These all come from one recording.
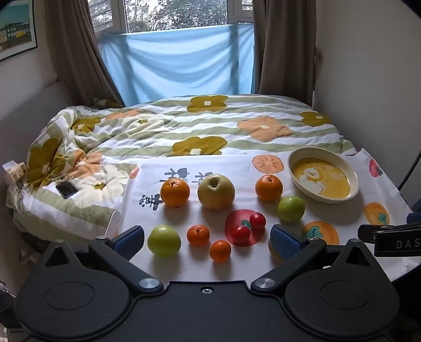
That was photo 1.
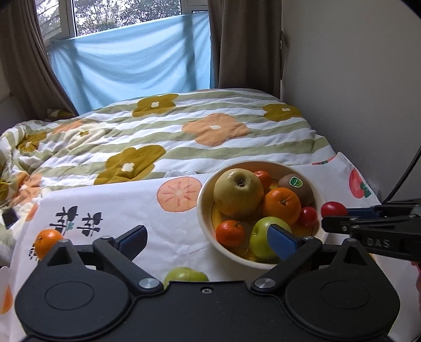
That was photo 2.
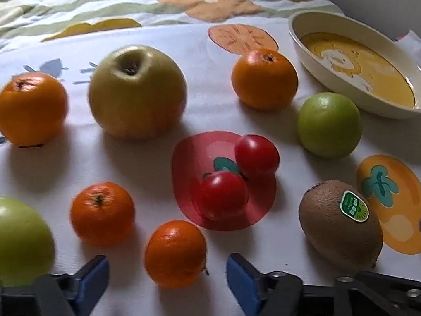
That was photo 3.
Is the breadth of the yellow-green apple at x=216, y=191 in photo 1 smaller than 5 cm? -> No
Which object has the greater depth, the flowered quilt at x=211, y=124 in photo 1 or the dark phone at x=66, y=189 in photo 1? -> flowered quilt
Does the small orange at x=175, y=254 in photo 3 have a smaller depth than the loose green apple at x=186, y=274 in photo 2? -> Yes
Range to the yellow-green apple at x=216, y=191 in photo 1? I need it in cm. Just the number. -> 36.6
